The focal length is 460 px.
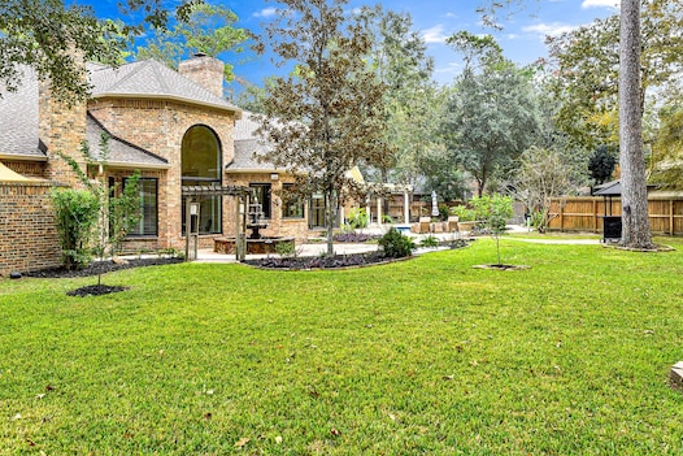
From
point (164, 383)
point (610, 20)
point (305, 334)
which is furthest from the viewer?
point (610, 20)

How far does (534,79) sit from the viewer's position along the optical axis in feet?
132

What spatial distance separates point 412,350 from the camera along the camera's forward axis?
4.97 meters

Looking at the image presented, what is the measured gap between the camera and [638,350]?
16.0 ft

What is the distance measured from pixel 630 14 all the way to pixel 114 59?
1447 centimetres

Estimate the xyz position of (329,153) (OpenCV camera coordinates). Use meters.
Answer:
(-0.34, -2.04, 12.44)

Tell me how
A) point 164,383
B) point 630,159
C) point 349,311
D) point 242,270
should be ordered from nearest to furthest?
point 164,383, point 349,311, point 242,270, point 630,159

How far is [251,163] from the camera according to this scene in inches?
705

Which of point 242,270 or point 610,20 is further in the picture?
point 610,20

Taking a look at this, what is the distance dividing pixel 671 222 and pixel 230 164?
18603 mm

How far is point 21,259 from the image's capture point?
10.4 m

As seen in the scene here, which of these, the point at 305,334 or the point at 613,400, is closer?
the point at 613,400

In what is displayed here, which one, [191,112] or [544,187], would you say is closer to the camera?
[191,112]

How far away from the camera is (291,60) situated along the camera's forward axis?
1245 cm

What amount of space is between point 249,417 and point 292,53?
35.2ft

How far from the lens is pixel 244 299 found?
25.5 ft

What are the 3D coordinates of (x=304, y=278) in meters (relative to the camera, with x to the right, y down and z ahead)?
(-0.81, 1.09, 9.97)

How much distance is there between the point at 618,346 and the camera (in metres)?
5.01

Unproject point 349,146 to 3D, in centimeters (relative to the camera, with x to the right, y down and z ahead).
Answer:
(23, -223, 1228)

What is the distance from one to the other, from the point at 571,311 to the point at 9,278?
36.0 ft

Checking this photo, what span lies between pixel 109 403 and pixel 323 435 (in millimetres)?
1809

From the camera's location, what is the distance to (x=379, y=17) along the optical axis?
120 feet

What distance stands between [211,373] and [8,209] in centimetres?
861
